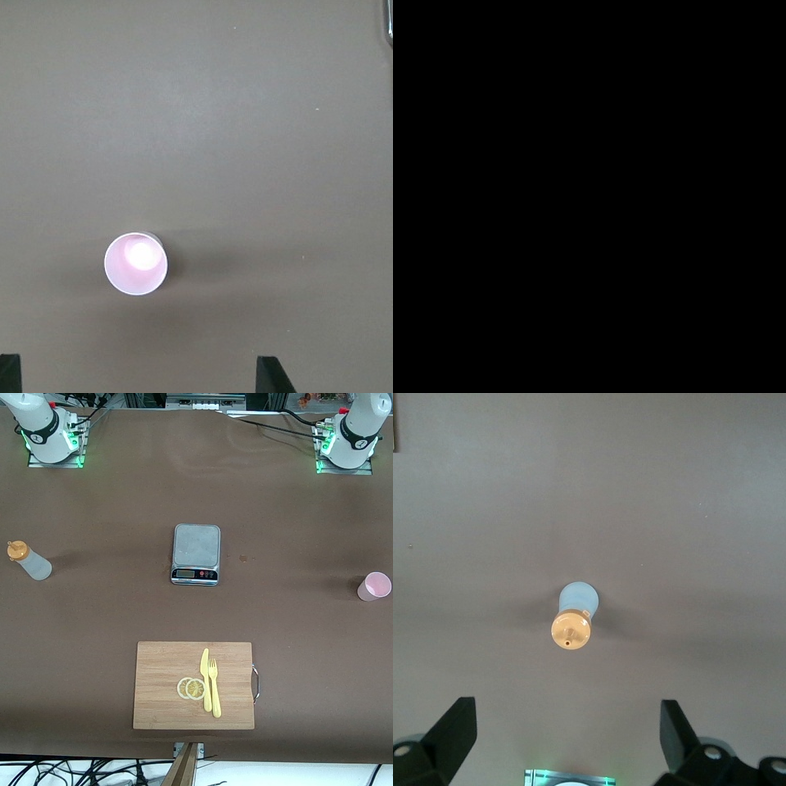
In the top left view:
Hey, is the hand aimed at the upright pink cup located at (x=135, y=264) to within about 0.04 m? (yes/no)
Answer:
no
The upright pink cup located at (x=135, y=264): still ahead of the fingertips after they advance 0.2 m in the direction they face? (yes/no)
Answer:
yes
